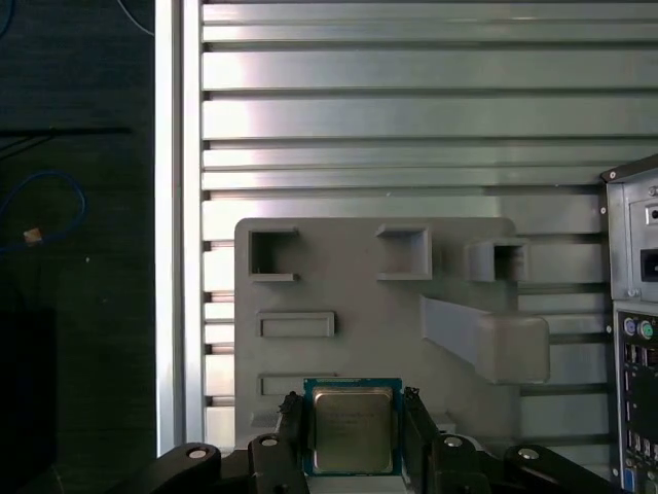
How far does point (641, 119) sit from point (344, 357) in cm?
30.9

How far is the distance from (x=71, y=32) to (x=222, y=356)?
4.360ft

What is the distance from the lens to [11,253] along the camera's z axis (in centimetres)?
115.1

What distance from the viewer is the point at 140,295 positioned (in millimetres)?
1156

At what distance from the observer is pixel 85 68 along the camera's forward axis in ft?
3.892

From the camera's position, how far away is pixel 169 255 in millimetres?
315

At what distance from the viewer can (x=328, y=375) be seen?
30.5cm

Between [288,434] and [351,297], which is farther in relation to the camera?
[351,297]

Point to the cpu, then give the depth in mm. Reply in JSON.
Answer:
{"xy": [352, 433], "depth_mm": 149}

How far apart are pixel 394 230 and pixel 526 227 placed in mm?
122

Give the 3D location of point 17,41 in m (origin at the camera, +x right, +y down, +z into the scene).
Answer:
(-0.916, -0.619, 1.186)

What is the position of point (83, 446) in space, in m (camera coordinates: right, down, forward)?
(-0.695, 0.549, 1.137)

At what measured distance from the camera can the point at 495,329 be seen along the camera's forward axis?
6.82 inches

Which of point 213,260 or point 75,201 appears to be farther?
point 75,201

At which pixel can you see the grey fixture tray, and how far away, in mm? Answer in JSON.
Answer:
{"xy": [360, 310], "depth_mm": 310}

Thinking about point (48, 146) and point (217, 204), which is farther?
point (48, 146)

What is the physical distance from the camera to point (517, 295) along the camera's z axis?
31.7 cm

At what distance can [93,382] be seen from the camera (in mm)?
1141

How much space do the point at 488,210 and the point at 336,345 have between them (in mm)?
160
